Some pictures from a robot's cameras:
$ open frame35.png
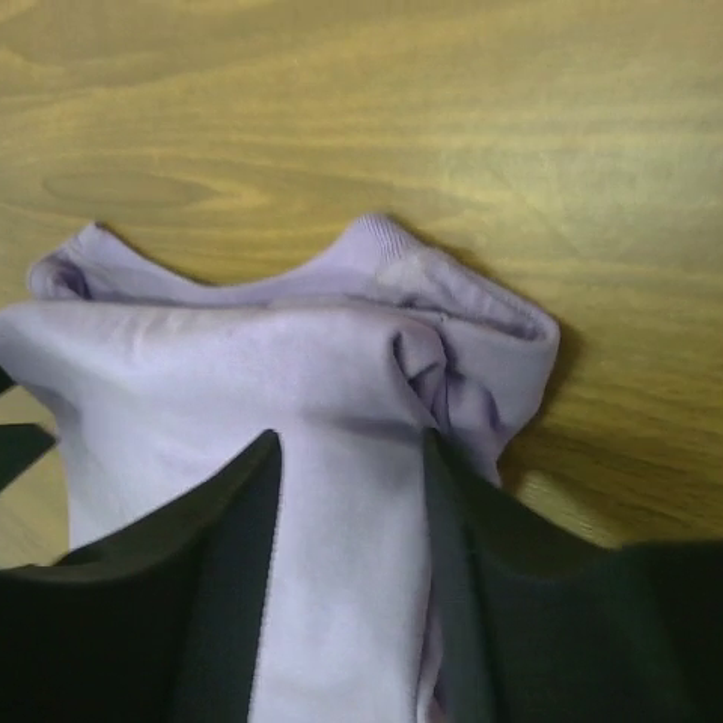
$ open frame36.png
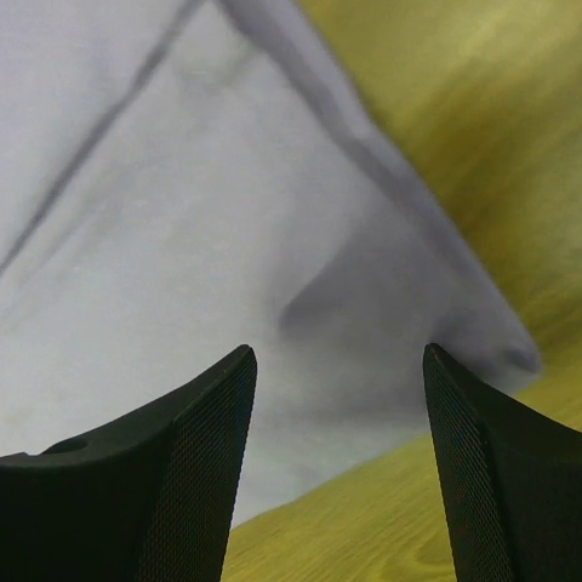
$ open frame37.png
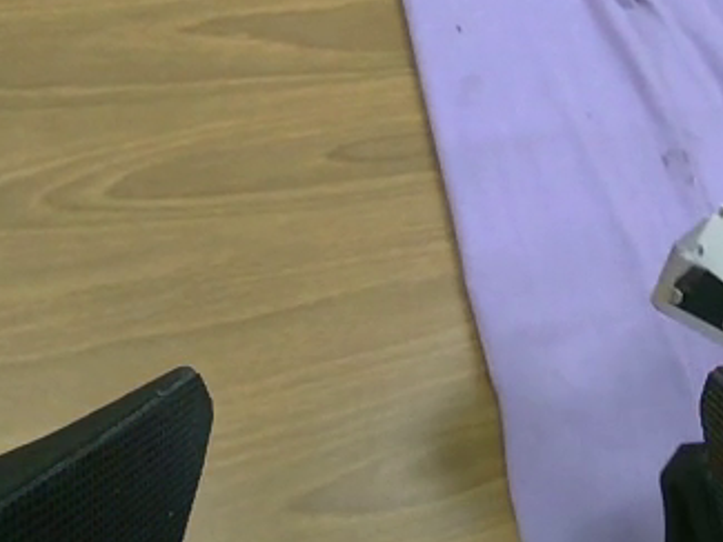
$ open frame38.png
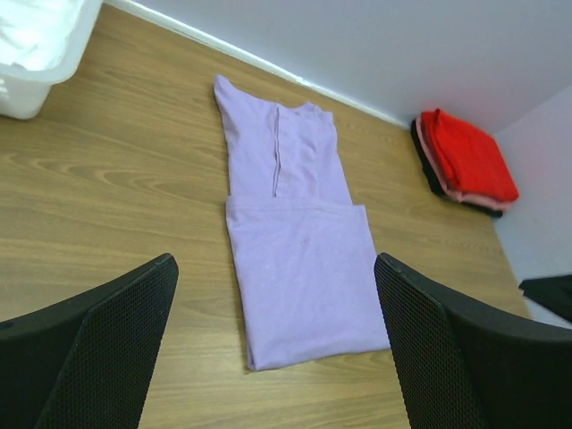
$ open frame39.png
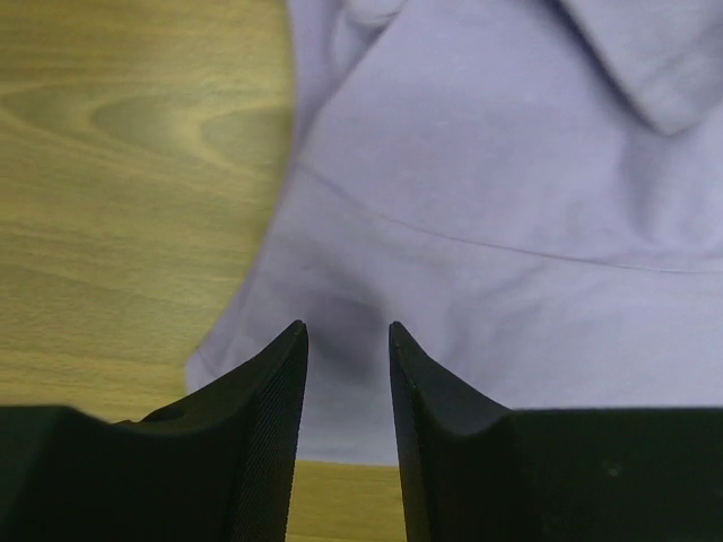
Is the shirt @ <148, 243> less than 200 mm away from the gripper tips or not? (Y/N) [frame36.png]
Y
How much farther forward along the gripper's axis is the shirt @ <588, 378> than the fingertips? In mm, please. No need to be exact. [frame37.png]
Around 136 mm forward.
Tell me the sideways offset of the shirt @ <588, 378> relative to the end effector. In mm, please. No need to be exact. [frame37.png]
52 mm right, more or less.
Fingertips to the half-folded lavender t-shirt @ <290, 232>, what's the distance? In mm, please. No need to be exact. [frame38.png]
About 341 mm straight-line.
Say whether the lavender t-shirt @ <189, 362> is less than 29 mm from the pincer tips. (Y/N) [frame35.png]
N
